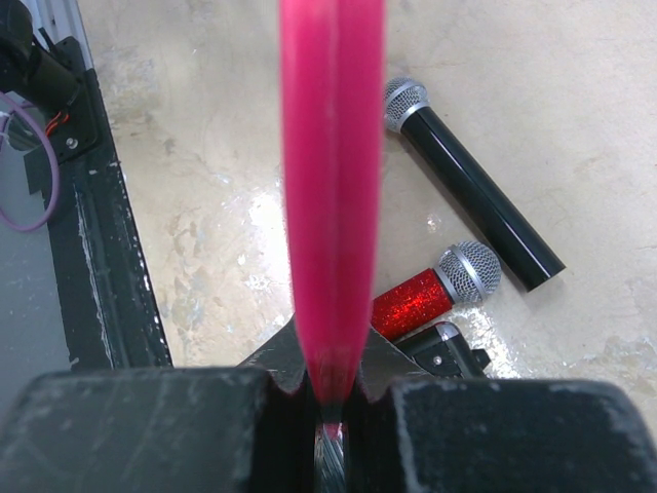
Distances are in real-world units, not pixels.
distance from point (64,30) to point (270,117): 39.6 cm
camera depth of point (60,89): 50.8 cm
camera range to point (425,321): 32.7 cm
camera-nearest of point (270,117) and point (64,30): point (270,117)
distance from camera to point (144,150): 49.2 cm
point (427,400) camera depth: 3.7 cm
